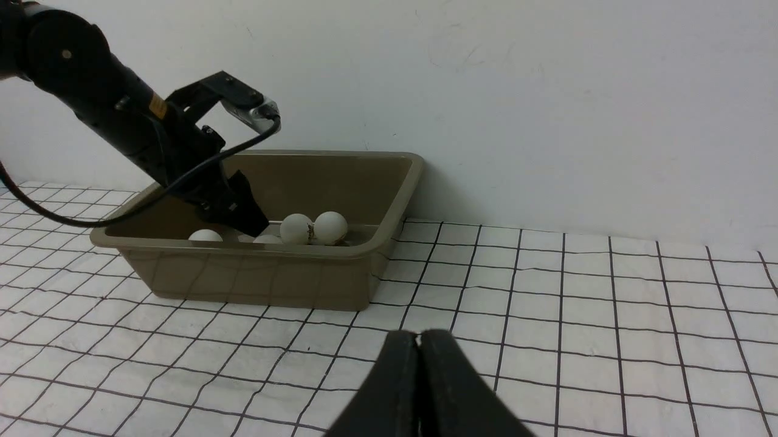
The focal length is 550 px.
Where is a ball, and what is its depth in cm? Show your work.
Pixel: (330, 226)
Endpoints: (313, 228), (347, 228)
Size in the image = 347 − 313 = 34 px
True size ≈ 3.9 cm
Depth = focal length × true size / size in the image = 550 × 3.9 / 34 = 63.1 cm
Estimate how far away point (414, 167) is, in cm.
62.1
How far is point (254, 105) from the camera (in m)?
0.502
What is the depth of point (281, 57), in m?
0.651
